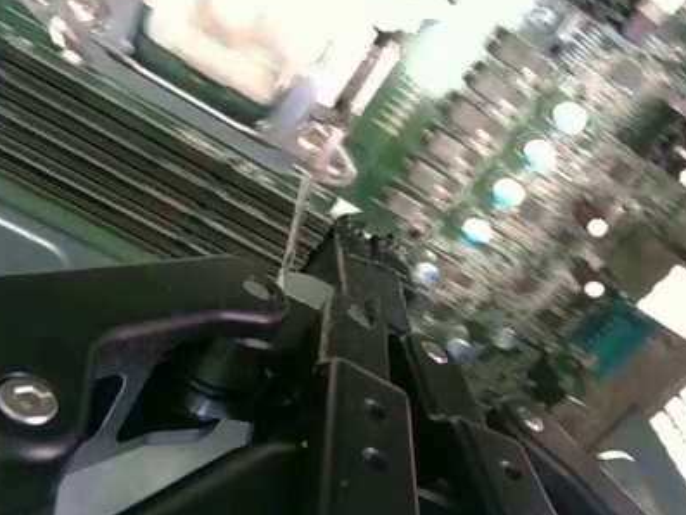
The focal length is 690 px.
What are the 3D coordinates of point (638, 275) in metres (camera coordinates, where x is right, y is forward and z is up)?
(0.088, 0.209, -0.006)

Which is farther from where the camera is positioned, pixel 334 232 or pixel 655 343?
pixel 655 343

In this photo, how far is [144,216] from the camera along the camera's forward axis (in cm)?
21.1

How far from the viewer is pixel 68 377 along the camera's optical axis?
7.3cm

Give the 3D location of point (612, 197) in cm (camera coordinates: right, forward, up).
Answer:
(8.2, 21.6, 1.8)

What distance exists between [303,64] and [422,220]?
0.061 metres

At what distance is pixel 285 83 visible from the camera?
18.9 cm

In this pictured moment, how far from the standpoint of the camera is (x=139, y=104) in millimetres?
195

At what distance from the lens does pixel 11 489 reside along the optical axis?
0.064m

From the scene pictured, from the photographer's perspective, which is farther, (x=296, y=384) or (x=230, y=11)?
(x=230, y=11)

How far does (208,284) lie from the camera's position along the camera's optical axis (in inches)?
4.08

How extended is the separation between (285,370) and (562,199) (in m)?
0.134

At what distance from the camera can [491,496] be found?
3.35 inches

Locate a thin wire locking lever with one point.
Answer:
(299, 215)

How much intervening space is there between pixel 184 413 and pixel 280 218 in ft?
0.376

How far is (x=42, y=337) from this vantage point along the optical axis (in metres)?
0.076

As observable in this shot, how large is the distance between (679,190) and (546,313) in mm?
55

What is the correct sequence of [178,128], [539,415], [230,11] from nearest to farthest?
[539,415] → [230,11] → [178,128]
